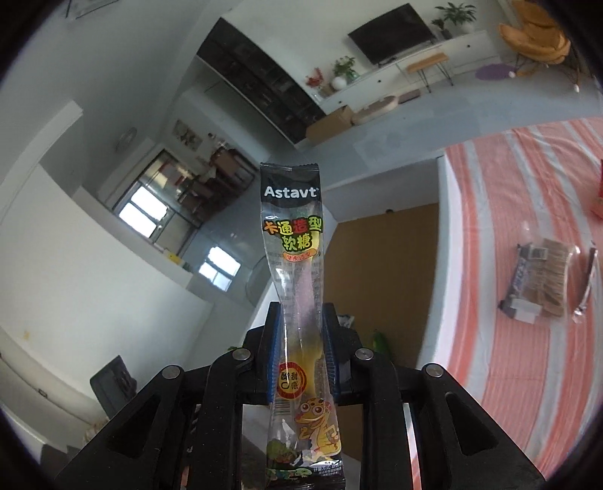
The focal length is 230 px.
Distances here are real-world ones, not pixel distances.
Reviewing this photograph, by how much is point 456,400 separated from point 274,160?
421.5 centimetres

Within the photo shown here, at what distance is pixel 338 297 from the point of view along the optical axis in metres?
0.420

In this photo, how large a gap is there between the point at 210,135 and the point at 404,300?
14.855 feet

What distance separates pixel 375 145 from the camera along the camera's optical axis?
183.7 cm

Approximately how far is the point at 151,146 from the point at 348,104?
417.3cm

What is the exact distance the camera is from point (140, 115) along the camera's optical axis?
2.800m

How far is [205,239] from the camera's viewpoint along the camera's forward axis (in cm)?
387.3

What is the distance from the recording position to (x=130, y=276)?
58.31 inches

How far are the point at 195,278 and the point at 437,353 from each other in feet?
10.484

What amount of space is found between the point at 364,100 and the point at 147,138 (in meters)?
4.267

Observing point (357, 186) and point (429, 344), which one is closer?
point (429, 344)

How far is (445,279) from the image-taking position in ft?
0.649

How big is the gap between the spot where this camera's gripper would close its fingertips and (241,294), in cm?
192.4

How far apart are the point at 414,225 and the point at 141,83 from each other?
3845 mm

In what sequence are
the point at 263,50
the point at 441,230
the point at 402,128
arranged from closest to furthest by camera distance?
the point at 441,230 < the point at 402,128 < the point at 263,50

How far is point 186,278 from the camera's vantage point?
112.30 inches

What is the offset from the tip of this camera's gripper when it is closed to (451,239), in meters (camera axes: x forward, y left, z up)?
(0.096, -0.175, 0.047)

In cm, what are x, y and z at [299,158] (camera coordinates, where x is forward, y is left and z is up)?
(302.9, -1.5, 124.0)

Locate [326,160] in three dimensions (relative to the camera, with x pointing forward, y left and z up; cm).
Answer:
(238.0, -30.1, 95.7)

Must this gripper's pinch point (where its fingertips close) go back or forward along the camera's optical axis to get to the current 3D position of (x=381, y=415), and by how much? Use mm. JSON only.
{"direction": "back", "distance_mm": 79}

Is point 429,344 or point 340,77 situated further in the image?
point 340,77

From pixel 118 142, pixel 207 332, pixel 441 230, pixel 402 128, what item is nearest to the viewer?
pixel 441 230

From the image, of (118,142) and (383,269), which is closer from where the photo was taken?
(383,269)

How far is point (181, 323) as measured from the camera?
5.758 ft

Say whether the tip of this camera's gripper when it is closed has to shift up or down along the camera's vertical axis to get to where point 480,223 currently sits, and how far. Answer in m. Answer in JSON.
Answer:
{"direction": "up", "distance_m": 0.077}

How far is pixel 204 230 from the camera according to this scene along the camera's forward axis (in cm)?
437.6

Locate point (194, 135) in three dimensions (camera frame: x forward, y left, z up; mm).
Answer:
(3885, 2054, 2260)
